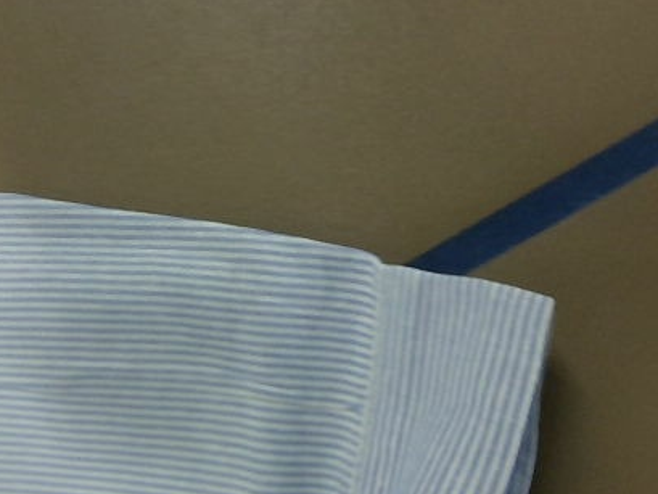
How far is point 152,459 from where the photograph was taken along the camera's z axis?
194 millimetres

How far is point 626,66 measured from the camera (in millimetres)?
187

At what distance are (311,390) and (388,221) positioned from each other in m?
0.048

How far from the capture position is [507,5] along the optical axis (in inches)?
7.54

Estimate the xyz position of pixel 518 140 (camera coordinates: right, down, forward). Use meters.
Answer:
(0.048, -0.027, 0.190)

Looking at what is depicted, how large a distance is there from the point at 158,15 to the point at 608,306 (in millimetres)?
142

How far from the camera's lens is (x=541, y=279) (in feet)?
0.616

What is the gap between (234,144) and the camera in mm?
200

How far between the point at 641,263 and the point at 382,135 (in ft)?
0.237

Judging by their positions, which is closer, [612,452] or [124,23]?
[612,452]

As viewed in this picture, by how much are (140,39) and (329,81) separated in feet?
0.178

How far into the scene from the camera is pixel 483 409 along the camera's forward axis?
0.170 meters

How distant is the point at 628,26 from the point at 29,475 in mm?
195

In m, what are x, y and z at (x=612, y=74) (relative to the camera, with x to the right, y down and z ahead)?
(0.071, -0.043, 0.187)

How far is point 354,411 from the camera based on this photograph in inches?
7.30

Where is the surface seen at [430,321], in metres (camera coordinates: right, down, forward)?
(0.025, 0.018, 0.180)

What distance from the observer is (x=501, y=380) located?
0.557 feet

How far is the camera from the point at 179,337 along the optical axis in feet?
0.639
